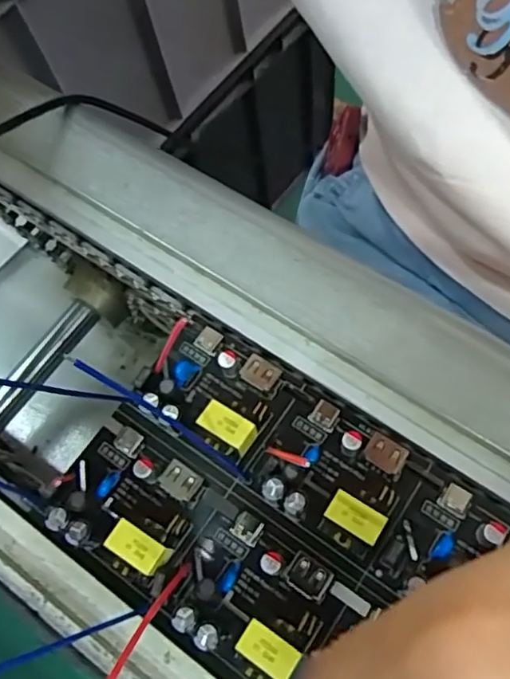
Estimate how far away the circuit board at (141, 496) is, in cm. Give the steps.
Edges: (176, 435), (74, 551)
Actual size ≈ 5.2 cm
Size in the image = √((176 − 74)² + (551 − 435)²) = 154 px
Focal length ≈ 610 px
Depth = focal length × actual size / size in the image = 610 × 5.2 / 154 = 20.6 cm
